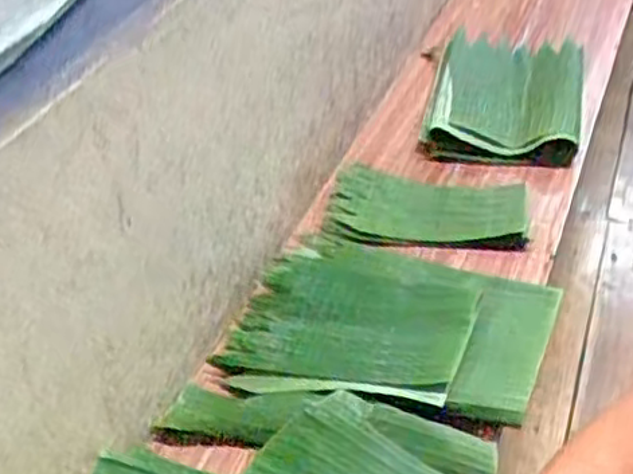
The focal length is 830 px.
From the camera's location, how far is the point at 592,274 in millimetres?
1438

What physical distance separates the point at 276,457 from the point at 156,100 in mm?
325

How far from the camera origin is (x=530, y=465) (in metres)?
1.09

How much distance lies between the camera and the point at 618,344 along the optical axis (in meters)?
1.45

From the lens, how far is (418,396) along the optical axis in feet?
2.48

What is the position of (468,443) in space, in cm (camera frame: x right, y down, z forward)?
(13.7, 18.7, 73.1)

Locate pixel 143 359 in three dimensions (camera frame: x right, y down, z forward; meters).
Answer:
(-0.156, 0.112, 0.762)

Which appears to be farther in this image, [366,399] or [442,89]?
[442,89]

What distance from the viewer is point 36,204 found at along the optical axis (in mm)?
598

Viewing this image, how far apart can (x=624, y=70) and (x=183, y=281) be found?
5.424ft

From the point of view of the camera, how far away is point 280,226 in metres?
0.98

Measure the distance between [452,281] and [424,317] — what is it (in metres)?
0.07

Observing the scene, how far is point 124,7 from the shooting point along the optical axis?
690mm

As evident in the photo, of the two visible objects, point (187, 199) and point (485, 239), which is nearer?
point (187, 199)

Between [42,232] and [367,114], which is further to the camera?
[367,114]

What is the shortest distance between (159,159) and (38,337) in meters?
0.19

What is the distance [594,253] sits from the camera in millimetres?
1451

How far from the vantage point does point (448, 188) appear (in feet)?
3.51

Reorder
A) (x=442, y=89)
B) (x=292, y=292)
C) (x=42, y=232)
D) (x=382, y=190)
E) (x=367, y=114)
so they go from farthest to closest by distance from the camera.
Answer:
(x=442, y=89), (x=367, y=114), (x=382, y=190), (x=292, y=292), (x=42, y=232)

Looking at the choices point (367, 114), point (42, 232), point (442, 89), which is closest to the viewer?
point (42, 232)

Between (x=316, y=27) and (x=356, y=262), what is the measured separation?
296mm

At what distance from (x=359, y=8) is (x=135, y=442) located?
64.2 cm

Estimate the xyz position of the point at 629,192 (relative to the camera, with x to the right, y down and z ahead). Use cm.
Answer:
(57.9, -8.1, 152.4)
